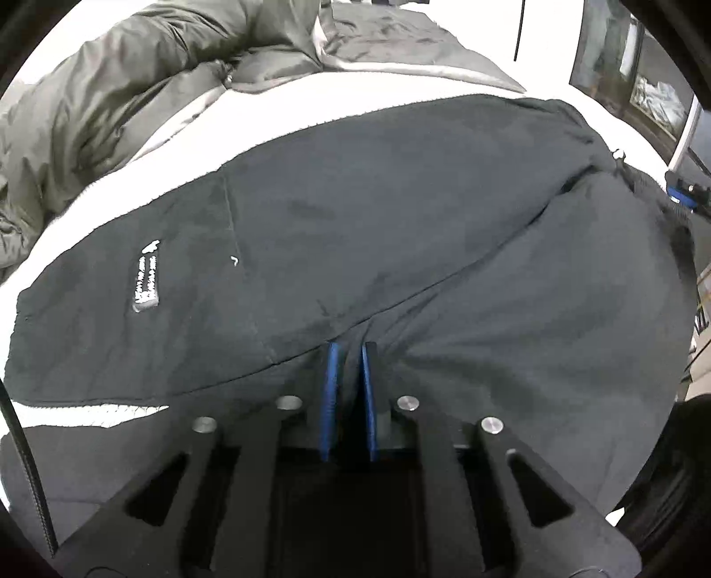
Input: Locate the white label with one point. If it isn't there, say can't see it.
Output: x=147, y=278
